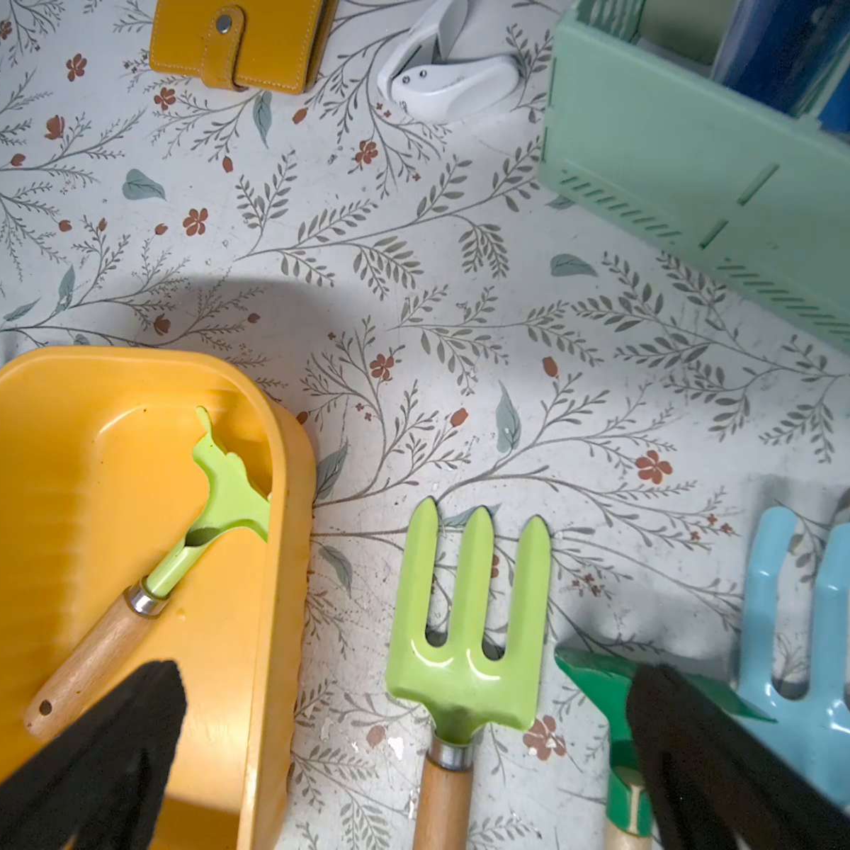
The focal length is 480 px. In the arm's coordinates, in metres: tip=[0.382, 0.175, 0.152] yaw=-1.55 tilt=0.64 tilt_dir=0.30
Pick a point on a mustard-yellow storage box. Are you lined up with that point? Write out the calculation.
Mustard-yellow storage box: pixel (44, 477)
Where the gripper would land, going straight down: (470, 575)
Gap right in the picture ~ -0.225 m
Gap up in the picture ~ 0.041 m
Picture right, in the arm's axes = (cos(yaw), sin(yaw)) = (cos(-1.55), sin(-1.55)) = (0.021, -1.000)
Picture up, in the arm's axes = (-sin(yaw), cos(yaw)) = (1.000, 0.021)
Move = gap right * picture right + gap up * picture up = -0.225 * (0.021, -1.000) + 0.041 * (1.000, 0.021) = (0.036, 0.226) m
Goal = tip + move = (0.382, 0.175) + (0.036, 0.226) = (0.418, 0.401) m
Length of the move = sqrt(0.036**2 + 0.226**2) = 0.229 m
Lined up (within 0.02 m)? 0.229 >= 0.02, so no
